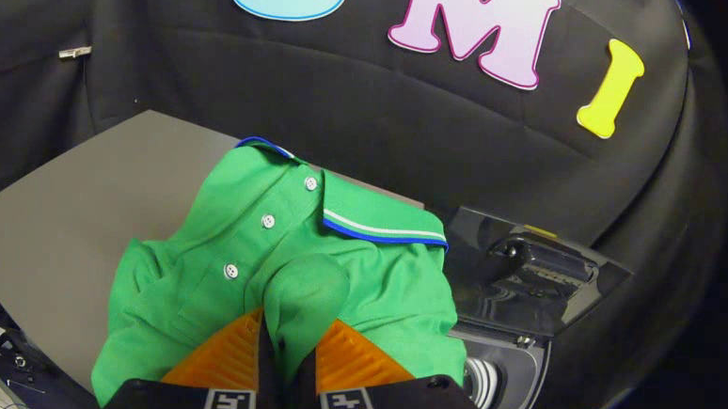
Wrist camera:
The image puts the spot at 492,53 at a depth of 603 millimeters.
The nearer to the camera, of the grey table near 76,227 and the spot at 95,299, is the spot at 95,299.
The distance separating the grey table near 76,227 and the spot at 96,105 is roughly 861 millimeters.
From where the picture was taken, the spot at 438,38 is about 602 millimeters away.
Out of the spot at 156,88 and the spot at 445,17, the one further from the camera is the spot at 156,88.
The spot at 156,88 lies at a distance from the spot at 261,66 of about 399 millimeters.
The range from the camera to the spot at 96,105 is 660 millimeters.
